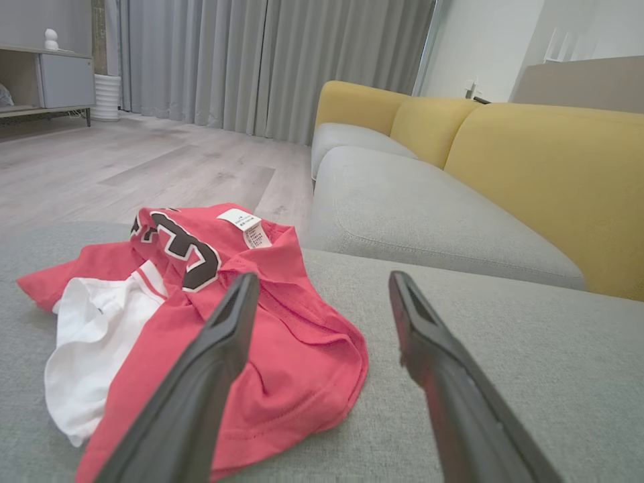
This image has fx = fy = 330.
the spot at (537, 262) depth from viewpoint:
0.64 m
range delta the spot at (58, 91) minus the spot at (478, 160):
0.76 m
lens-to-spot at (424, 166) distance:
1.40 m
